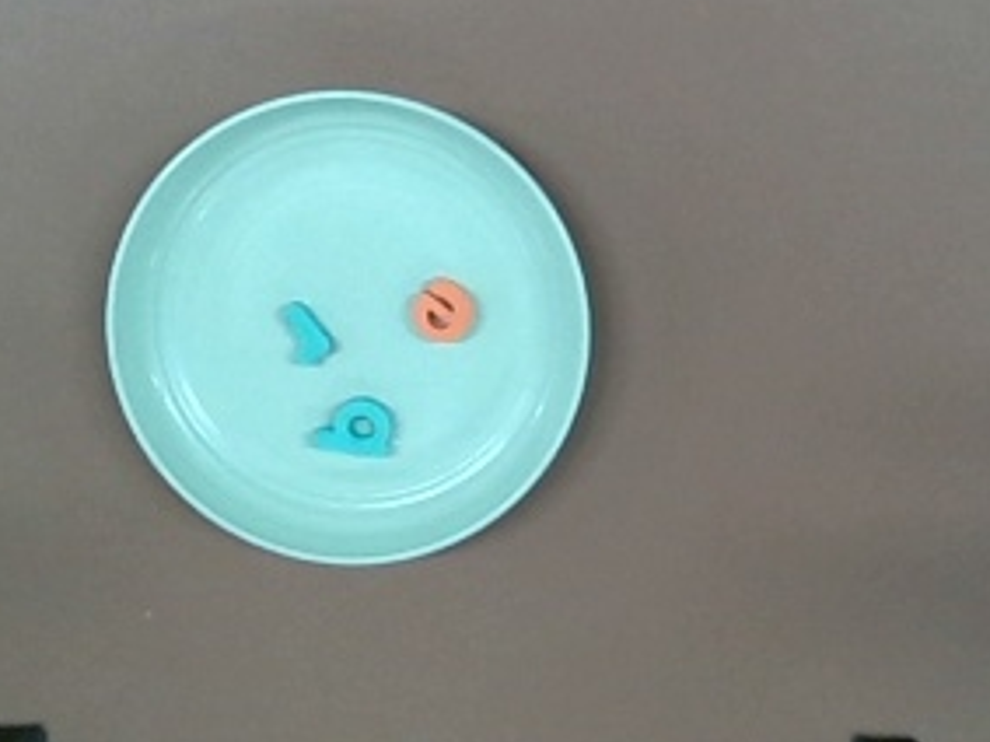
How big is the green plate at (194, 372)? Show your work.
Physical size: about 20.1 cm
Edges: (106, 329), (592, 329)
Size in pixels = 592 - 106 = 486 px
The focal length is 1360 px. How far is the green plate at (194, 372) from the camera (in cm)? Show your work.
Distance = focal length * physical size / size in pixels = 1360 * 20.1 / 486 = 56.2 cm
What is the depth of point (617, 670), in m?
0.604
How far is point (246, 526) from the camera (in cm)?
57.7
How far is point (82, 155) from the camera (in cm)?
57.4
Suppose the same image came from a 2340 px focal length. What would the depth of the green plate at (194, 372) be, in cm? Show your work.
Distance = focal length * physical size / size in pixels = 2340 * 20.1 / 486 = 96.8 cm
